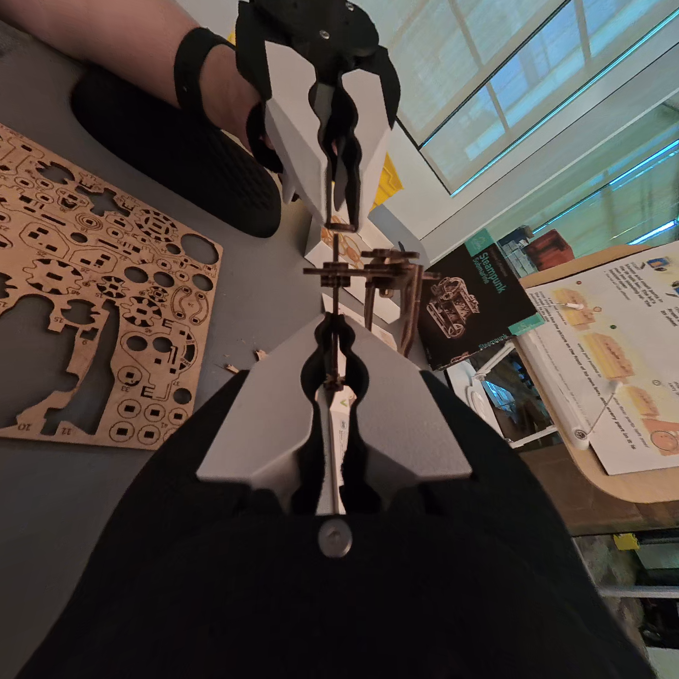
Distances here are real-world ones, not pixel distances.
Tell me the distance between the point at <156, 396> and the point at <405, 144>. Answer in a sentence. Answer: The estimated distance from the point at <405, 144> to the point at <156, 396> is 325.5 cm.
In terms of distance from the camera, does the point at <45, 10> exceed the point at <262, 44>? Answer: yes
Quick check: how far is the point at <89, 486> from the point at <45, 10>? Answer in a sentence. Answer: The point at <45, 10> lies at a distance from the point at <89, 486> of about 33.8 cm.
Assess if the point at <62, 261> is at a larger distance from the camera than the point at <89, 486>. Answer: yes
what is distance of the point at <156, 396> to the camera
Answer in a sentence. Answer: From the look of it, the point at <156, 396> is 16.3 cm from the camera.
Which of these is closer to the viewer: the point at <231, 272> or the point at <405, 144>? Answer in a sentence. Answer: Between the point at <231, 272> and the point at <405, 144>, the one more in the foreground is the point at <231, 272>.
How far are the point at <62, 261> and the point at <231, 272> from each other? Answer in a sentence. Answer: Between the point at <62, 261> and the point at <231, 272>, the distance is 11.3 cm.
